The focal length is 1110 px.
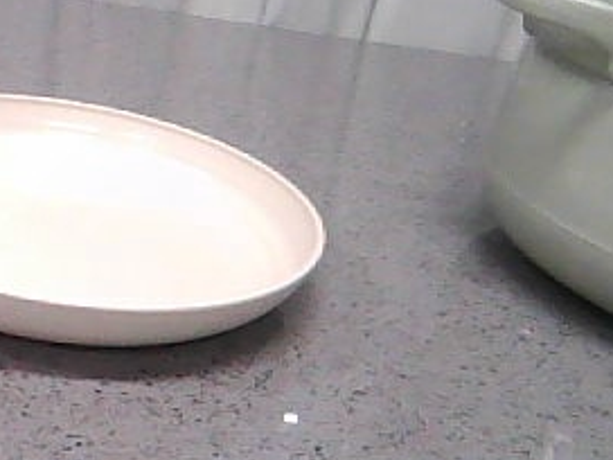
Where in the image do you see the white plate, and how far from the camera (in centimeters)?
(64, 210), 43.8 centimeters

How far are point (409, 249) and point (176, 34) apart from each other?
34.3 centimetres

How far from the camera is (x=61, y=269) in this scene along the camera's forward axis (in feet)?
1.29

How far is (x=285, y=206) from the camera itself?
450 mm

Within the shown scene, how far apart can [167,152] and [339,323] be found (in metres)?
0.12

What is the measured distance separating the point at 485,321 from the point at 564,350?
0.03 meters

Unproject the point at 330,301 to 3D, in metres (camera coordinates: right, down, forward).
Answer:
(0.009, 0.028, 0.436)

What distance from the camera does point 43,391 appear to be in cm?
33.0

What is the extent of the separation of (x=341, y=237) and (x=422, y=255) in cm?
3.5

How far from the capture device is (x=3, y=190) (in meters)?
0.44

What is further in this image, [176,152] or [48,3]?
[48,3]

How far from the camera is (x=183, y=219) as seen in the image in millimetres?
455

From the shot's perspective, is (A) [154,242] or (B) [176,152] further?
(B) [176,152]

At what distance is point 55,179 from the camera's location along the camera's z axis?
46.1 cm

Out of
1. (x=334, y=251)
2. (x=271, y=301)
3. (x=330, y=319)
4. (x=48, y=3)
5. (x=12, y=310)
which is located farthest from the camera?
(x=48, y=3)

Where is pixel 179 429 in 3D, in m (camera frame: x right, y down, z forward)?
(-0.037, 0.060, 0.330)

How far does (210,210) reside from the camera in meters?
0.46

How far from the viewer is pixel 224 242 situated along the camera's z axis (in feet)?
1.44
